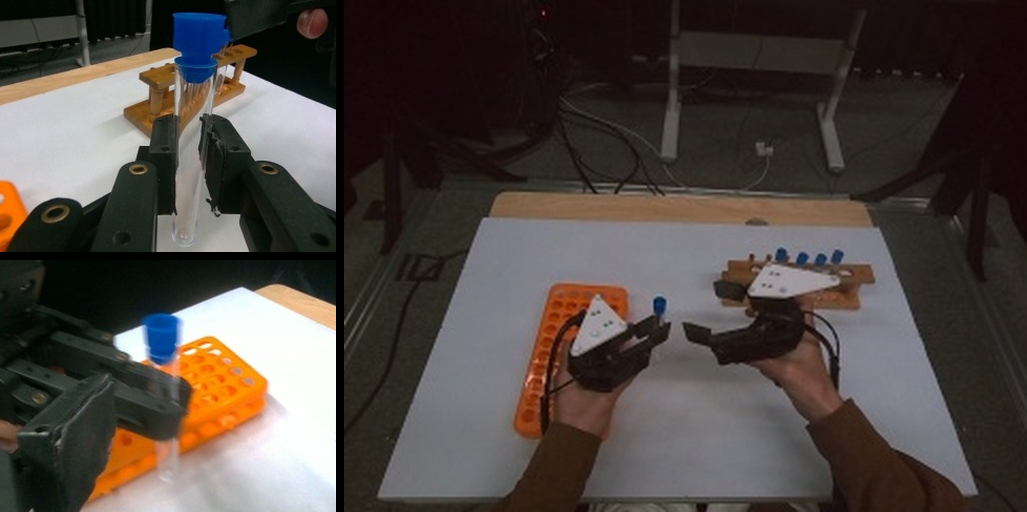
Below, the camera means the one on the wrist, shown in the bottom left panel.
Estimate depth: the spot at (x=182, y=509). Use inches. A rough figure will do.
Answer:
10in
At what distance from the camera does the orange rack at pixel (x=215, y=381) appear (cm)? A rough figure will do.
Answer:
32cm
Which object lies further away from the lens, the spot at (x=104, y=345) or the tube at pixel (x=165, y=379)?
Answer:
the spot at (x=104, y=345)
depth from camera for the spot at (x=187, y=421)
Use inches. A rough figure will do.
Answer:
11in
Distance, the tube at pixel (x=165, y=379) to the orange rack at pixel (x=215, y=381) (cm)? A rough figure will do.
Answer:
18cm
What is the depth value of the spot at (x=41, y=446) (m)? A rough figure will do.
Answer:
0.07m
